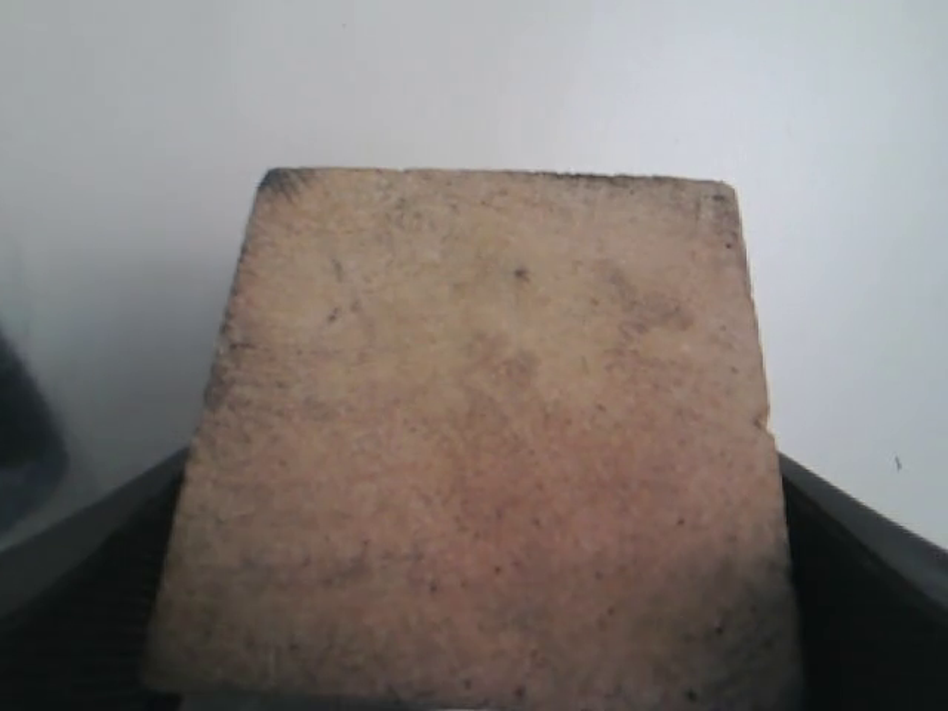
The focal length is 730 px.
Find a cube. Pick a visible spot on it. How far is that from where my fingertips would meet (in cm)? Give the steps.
Where the fingertips would meet: pixel (482, 530), depth ≈ 12.0 cm
Cube: pixel (483, 446), depth ≈ 9.8 cm
Forward = object depth − fingertip depth = 9.8 − 12.0 = -2.2 cm
Right of the fingertips ≈ 0.0 cm
Down from the fingertips ≈ -1.8 cm
Straight-line distance = √(forward² + right² + down²) = √((-2.2)² + 0.0² + (-1.8)²) = 2.8 cm
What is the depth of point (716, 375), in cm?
10.2
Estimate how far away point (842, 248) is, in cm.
22.5
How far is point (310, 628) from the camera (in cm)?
8.7
